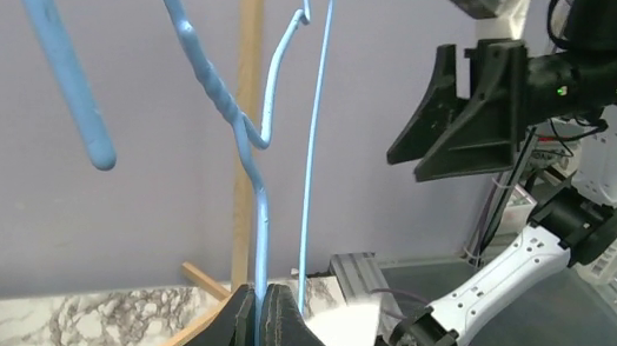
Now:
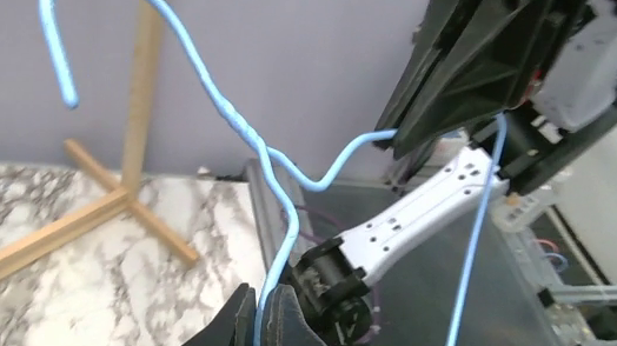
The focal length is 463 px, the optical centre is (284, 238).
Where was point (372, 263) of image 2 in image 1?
[462, 325]
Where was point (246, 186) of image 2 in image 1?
[334, 279]
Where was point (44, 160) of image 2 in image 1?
[168, 283]
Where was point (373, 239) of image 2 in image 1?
[460, 305]
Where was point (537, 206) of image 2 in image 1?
out of view
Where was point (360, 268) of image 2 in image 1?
[453, 330]
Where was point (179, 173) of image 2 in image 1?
[275, 277]
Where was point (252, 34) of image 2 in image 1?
[321, 155]
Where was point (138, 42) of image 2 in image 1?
[237, 179]
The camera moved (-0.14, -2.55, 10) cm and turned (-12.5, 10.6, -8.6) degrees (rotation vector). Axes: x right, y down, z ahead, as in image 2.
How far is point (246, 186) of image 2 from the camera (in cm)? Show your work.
Match in image 1: (334, 279)
Lens distortion: small
Corrected for the turn = (334, 279) rotated by (12.5, -10.6, 8.6) degrees = (249, 178)
Shift in y = 178 - 186 = -8 px, too small to triangulate
Estimated depth: about 77.4 cm
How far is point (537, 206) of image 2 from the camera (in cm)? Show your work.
Match in image 1: out of view, so can't triangulate
Estimated depth: about 84.6 cm
